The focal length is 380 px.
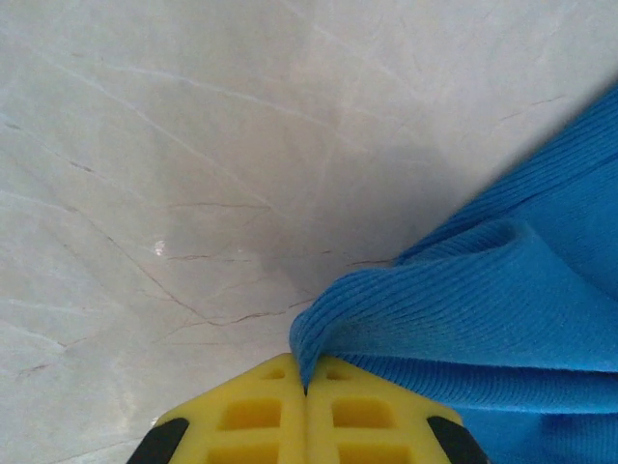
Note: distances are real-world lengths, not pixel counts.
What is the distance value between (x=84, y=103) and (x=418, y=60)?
7.7 cm

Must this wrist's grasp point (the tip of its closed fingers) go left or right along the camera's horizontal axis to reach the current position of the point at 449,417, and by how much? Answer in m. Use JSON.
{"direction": "right", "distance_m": 0.024}

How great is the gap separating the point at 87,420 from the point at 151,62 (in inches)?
5.07

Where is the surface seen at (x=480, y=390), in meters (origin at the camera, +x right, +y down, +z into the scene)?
(0.048, 0.042, 0.102)

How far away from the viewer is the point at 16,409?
0.130 meters

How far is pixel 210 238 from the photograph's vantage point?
0.348 feet

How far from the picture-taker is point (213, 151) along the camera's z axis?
9.4cm

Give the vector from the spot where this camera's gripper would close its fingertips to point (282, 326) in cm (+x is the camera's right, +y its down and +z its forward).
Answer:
(-0.8, -0.4, 3.4)

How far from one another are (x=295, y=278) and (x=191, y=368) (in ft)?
0.168

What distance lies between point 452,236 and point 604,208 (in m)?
0.043

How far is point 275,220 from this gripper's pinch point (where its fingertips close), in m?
0.042

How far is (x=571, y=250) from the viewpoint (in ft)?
0.367

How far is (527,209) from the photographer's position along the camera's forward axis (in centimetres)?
10.7

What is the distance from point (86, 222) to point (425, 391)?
99 millimetres

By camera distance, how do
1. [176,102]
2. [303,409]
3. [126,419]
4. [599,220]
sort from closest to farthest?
[303,409]
[176,102]
[599,220]
[126,419]

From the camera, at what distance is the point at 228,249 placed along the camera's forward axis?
10.9cm

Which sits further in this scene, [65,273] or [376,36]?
[65,273]

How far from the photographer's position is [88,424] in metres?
0.139

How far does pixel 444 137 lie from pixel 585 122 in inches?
1.55

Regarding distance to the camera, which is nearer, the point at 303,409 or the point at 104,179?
the point at 303,409

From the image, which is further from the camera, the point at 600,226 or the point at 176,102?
the point at 600,226

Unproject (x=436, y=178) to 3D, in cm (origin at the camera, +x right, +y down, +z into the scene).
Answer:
(3.7, -1.5, 10.6)

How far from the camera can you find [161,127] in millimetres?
89

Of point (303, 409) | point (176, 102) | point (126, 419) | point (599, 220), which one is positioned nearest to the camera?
point (303, 409)

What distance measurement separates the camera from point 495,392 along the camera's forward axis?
103mm

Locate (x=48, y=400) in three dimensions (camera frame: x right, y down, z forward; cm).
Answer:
(-8.8, 5.8, 13.0)

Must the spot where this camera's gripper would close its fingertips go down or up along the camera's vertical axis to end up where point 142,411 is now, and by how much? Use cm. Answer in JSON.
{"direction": "down", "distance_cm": 3.1}
